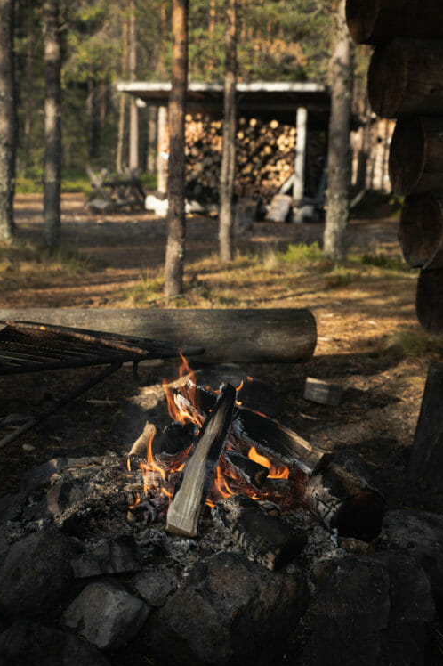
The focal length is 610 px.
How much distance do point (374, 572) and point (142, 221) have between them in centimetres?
1703

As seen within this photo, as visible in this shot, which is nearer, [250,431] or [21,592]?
[21,592]

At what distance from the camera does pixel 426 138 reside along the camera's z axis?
13.8ft

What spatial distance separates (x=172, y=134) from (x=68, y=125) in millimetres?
34638

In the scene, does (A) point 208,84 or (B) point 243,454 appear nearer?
(B) point 243,454

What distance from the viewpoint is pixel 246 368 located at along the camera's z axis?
6115 millimetres

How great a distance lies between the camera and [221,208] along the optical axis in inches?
484

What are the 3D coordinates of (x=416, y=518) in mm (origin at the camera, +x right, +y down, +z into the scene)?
(1069, 1015, 3289)

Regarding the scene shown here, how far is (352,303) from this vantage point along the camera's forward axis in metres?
8.73

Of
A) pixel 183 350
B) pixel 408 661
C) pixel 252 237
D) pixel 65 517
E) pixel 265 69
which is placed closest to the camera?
pixel 408 661

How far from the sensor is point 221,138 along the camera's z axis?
2053cm

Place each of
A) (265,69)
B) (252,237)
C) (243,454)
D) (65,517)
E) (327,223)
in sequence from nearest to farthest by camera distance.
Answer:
(65,517) → (243,454) → (327,223) → (252,237) → (265,69)

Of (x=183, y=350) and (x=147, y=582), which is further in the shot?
(x=183, y=350)

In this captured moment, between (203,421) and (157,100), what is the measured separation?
60.9ft

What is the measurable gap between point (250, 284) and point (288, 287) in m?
0.67

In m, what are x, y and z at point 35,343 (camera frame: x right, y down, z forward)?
(-1.23, 0.07, 4.00)

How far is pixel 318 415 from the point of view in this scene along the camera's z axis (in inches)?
202

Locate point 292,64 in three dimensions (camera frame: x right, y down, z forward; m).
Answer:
(2.93, -11.09, 25.15)

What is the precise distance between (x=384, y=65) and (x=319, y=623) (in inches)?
144

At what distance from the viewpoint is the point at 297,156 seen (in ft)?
63.5

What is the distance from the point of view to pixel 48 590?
2.57m

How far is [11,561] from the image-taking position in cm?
266

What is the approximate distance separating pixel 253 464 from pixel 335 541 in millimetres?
572
